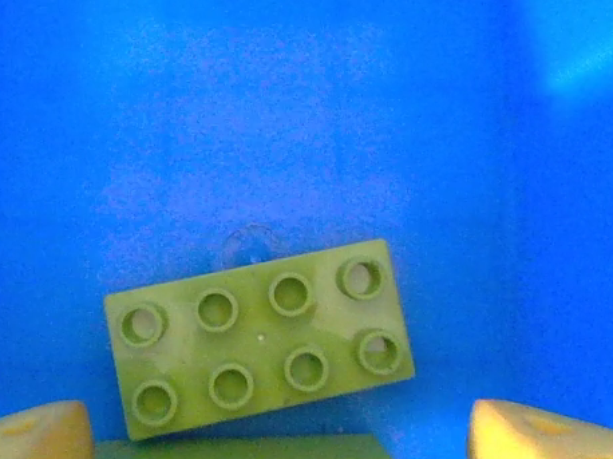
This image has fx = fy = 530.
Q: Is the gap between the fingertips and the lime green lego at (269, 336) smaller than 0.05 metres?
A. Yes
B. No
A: A
